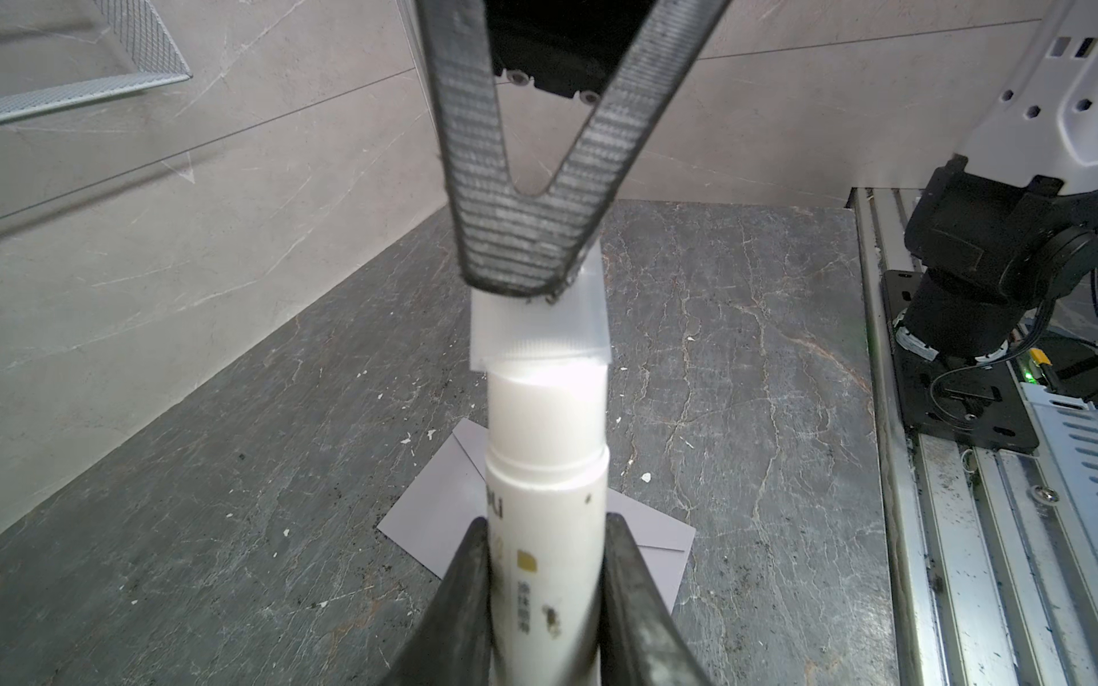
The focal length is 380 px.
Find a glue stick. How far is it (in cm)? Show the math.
Pixel: (547, 493)
Edge pixels: (486, 471), (608, 463)
Apparent size = √((608 − 486)² + (471 − 463)²) = 122 px
Real size ≈ 2.4 cm
Distance = focal length × real size ÷ apparent size = 380 × 2.4 ÷ 122 = 7.5 cm
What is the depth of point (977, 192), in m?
0.252
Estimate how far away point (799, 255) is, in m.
0.471
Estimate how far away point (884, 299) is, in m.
0.389
